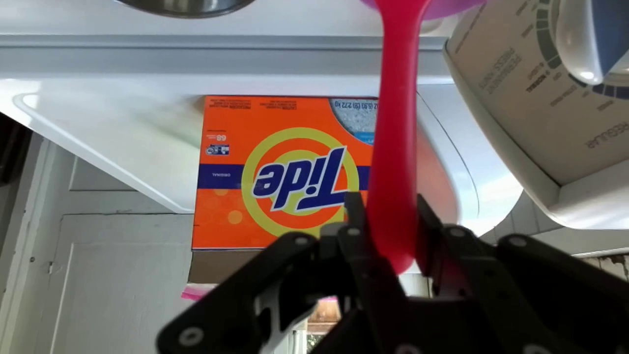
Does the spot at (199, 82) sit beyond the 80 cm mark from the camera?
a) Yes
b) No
b)

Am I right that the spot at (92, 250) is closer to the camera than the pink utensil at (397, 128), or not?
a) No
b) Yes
a)

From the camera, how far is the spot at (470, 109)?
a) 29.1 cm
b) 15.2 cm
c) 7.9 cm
a)

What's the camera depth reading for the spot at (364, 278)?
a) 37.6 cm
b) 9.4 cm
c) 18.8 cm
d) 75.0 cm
b)

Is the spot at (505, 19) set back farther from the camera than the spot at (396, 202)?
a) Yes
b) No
a)

